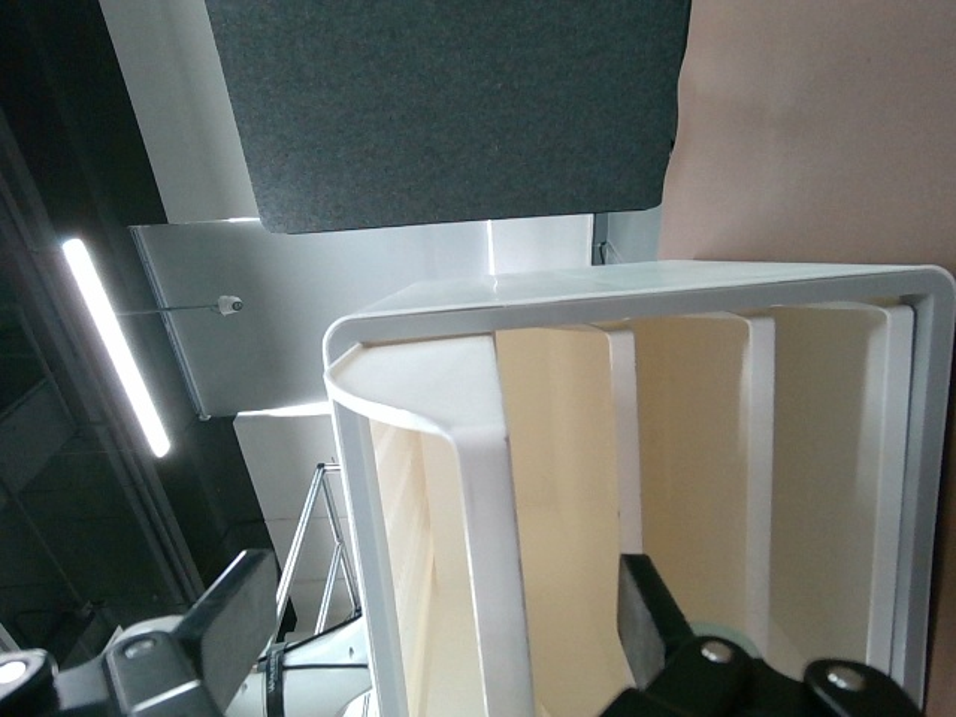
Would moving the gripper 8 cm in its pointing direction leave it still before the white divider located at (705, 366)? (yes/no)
Yes
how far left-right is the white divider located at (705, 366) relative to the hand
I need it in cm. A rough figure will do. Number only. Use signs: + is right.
13
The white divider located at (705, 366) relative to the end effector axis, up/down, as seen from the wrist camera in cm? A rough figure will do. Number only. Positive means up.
5
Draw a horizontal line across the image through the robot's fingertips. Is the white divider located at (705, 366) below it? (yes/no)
No
